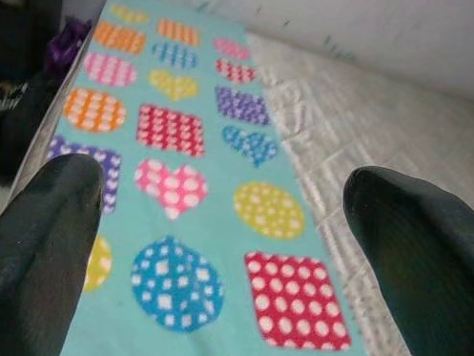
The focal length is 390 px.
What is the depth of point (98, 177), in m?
0.095
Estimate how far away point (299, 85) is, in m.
1.175
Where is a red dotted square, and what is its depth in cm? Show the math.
Location: (298, 310)
Endpoints: (289, 256), (306, 348)
Apparent size = √((306 - 289)² + (348 - 256)²) = 94 px
Real size ≈ 14.0 cm
Depth = focal length · real size / apparent size = 390 · 14.0 / 94 = 58.1 cm
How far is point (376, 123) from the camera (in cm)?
113.3
